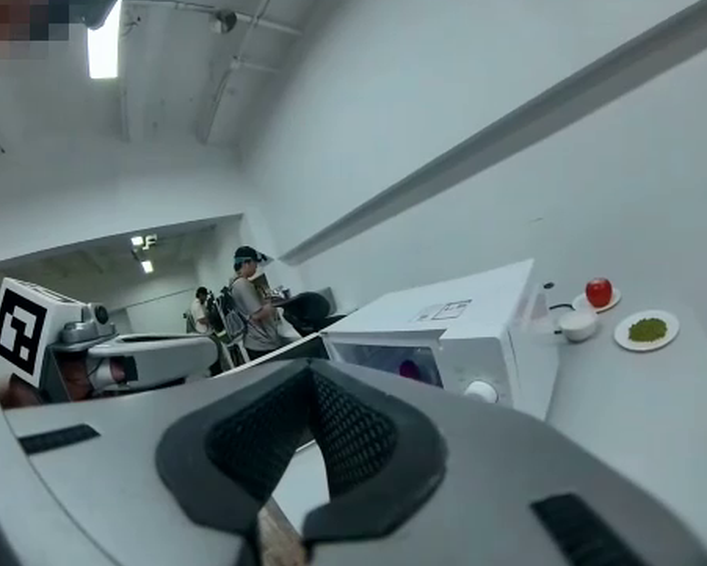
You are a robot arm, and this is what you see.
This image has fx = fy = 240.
What is the depth value of the point at column 253, row 188?
[A] 8.2 ft
[B] 12.2 ft
[C] 18.4 ft
[D] 27.6 ft
Answer: A
The point at column 359, row 171 or the point at column 204, row 235: which one is farther away from the camera?
[A] the point at column 204, row 235
[B] the point at column 359, row 171
Answer: A
What depth does the camera see the point at column 242, row 54 at?
[A] 1.5 ft
[B] 6.5 ft
[C] 4.0 ft
[D] 2.5 ft
Answer: C
